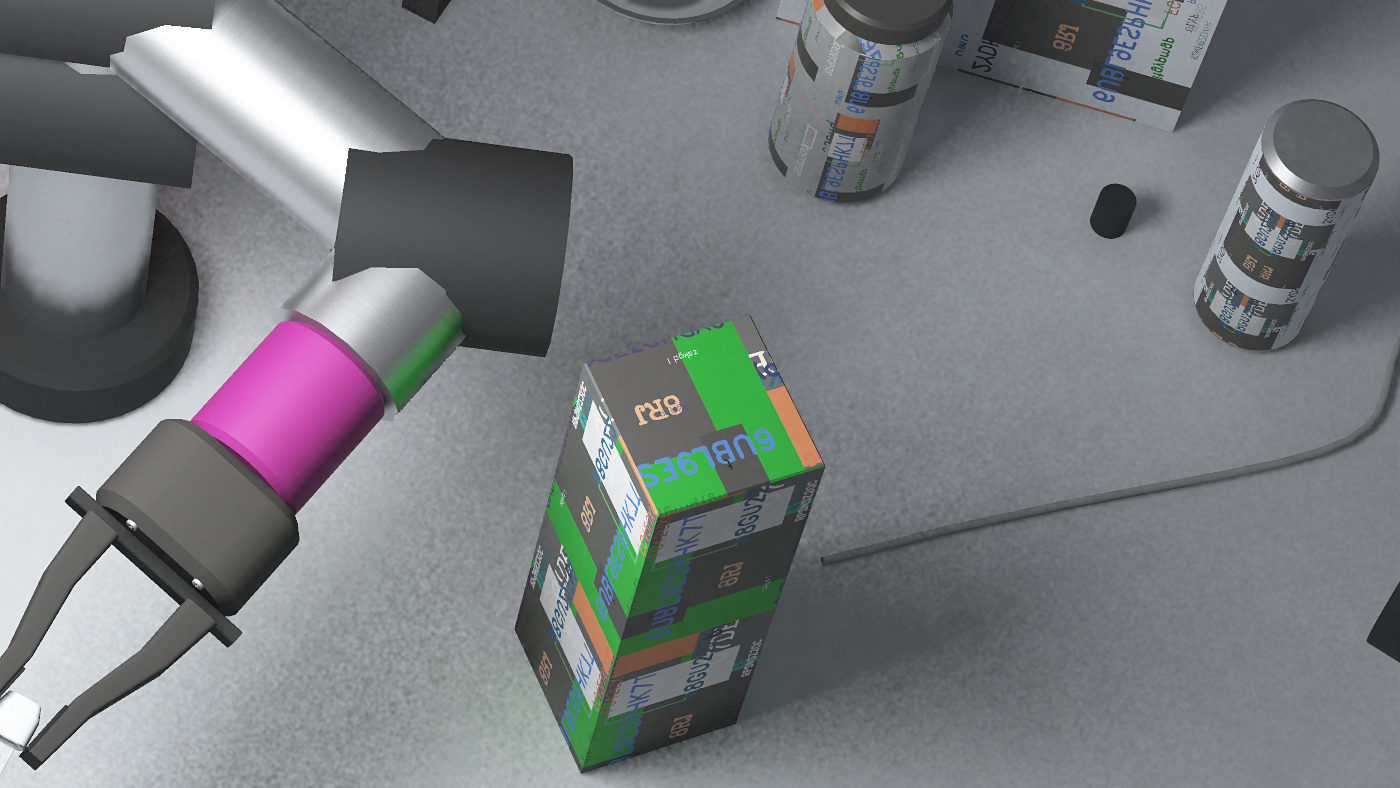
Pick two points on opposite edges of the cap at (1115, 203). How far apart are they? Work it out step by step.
Real span ≈ 2.5 cm
Endpoints: (1102, 236), (1123, 185)
Span in the image = sqrt((1123 - 1102)^2 + (236 - 185)^2) = 55 px
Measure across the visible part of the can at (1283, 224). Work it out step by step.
Real span ≈ 5.2 cm
Endpoints: (1232, 199), (1338, 251)
Span in the image = sqrt((1338 - 1232)^2 + (251 - 199)^2) = 118 px
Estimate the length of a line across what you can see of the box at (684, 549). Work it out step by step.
Real span ≈ 10.5 cm
Endpoints: (545, 513), (786, 576)
Span in the image = sqrt((786 - 545)^2 + (576 - 513)^2) = 249 px
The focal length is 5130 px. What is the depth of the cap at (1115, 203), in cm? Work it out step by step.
Depth = focal length * real span / span in the image = 5130 * 2.5 / 55 = 233.2 cm
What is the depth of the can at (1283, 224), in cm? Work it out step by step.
Depth = focal length * real span / span in the image = 5130 * 5.2 / 118 = 226.1 cm
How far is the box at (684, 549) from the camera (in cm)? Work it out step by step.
Depth = focal length * real span / span in the image = 5130 * 10.5 / 249 = 216.3 cm
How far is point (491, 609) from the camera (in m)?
2.208
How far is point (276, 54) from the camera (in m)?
2.023
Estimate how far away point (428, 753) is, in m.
2.167
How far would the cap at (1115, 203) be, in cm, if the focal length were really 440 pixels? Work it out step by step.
Depth = focal length * real span / span in the image = 440 * 2.5 / 55 = 20.0 cm
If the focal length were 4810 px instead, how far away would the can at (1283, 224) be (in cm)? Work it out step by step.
Depth = focal length * real span / span in the image = 4810 * 5.2 / 118 = 212.0 cm
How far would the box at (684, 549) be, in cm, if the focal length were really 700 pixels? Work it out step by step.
Depth = focal length * real span / span in the image = 700 * 10.5 / 249 = 29.5 cm
